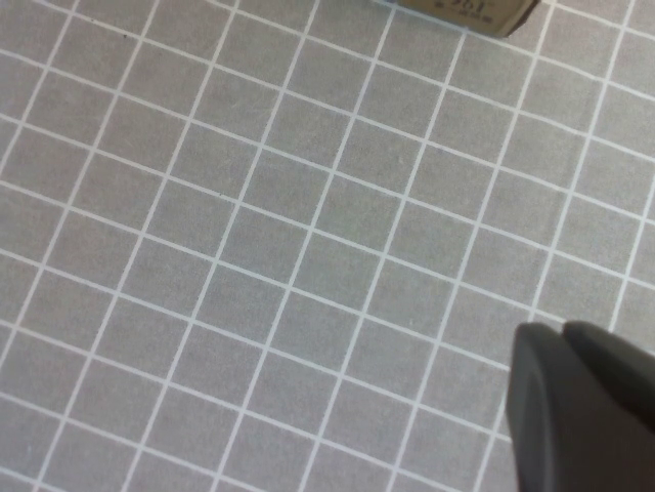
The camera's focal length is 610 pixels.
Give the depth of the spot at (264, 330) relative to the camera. 37.8 centimetres.
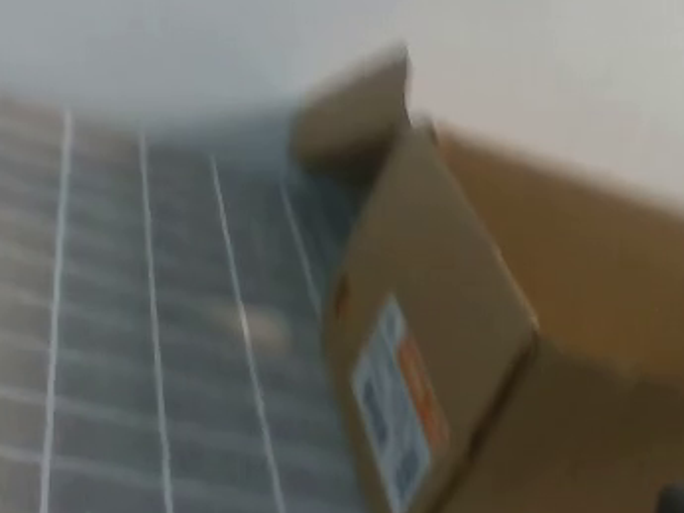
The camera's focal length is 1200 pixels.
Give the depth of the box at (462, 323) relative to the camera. 48.6 centimetres.
